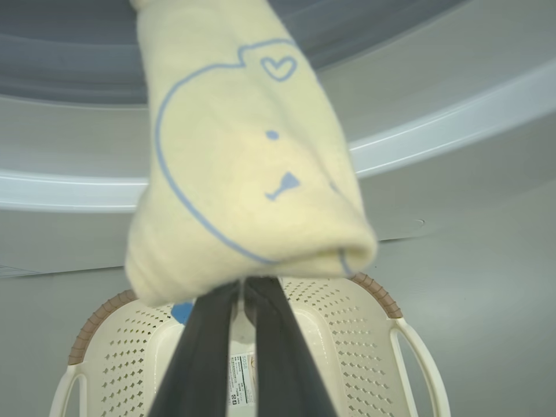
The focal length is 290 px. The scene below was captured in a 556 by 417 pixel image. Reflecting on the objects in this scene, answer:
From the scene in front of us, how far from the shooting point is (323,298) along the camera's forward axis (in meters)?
0.354

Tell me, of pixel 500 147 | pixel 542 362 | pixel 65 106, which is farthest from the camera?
pixel 542 362

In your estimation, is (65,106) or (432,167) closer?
(65,106)

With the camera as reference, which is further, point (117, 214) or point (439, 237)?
point (439, 237)

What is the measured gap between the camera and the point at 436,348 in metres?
0.424

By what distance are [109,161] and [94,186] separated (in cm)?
3.2

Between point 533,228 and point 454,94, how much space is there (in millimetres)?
497

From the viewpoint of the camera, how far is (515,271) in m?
0.481

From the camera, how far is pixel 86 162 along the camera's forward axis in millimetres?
165

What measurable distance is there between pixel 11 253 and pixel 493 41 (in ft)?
1.259

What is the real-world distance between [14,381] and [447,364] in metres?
0.594

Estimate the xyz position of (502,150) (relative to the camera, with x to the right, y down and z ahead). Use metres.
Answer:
(0.138, -0.036, 0.187)

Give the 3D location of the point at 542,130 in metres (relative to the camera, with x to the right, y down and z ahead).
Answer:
(0.149, -0.044, 0.171)

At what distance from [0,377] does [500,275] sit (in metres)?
0.743

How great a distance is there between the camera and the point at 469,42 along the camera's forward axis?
0.130 metres

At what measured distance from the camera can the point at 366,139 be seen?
7.36 inches

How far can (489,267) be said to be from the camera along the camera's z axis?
0.477 m

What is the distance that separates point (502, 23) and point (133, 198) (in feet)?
0.736

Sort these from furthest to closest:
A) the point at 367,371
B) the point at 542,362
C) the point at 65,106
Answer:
the point at 542,362 → the point at 367,371 → the point at 65,106

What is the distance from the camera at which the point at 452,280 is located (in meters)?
0.462

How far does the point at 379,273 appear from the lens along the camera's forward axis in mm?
449

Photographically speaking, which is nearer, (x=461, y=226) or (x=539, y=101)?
(x=539, y=101)

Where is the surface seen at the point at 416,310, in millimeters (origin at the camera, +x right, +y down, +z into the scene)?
(200, 148, 438)
